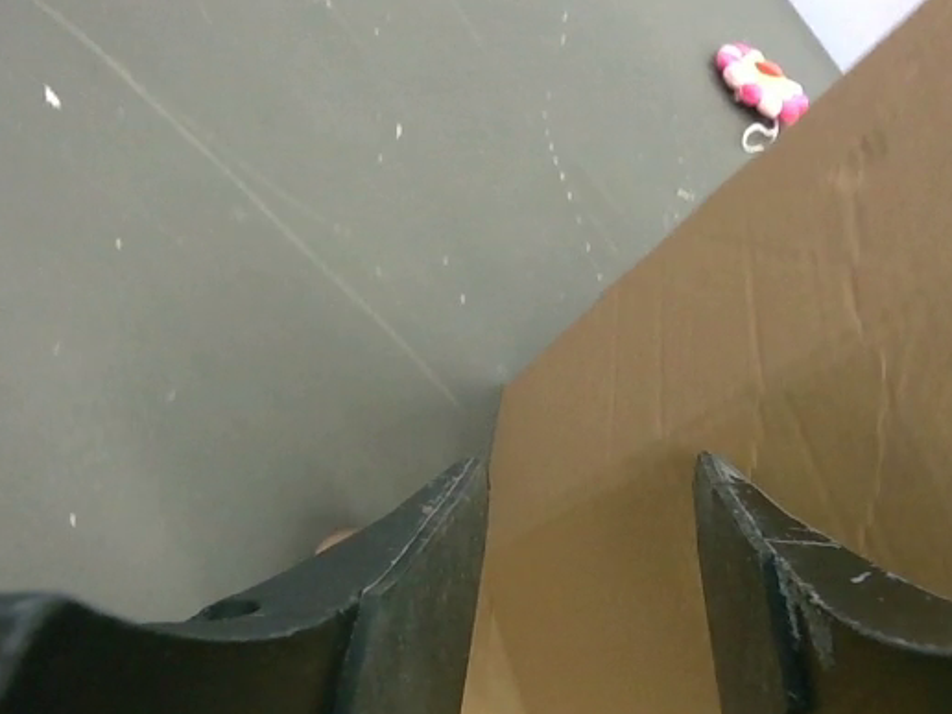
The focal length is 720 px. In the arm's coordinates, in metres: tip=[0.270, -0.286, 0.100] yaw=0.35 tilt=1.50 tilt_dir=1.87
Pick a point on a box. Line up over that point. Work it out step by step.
Box: at (882, 323)
Spot straight below the gripper: (425, 591)
Error right in the picture ≈ 0.018 m
Error up in the picture ≈ 0.005 m
Picture right, in the arm's axes = (cos(yaw), sin(yaw)) = (cos(0.35), sin(0.35)) = (0.939, 0.343)
Picture up, in the arm's axes = (-sin(yaw), cos(yaw)) = (-0.343, 0.939)
Move = error right × picture right + error up × picture up = 0.018 × (0.939, 0.343) + 0.005 × (-0.343, 0.939) = (0.015, 0.011) m
Target = tip + move = (0.270, -0.286) + (0.015, 0.011) = (0.285, -0.275) m
Length of the move = √(0.015² + 0.011²) = 0.019 m
Lined up before the move (within 0.02 m)? 0.019 < 0.02, so yes
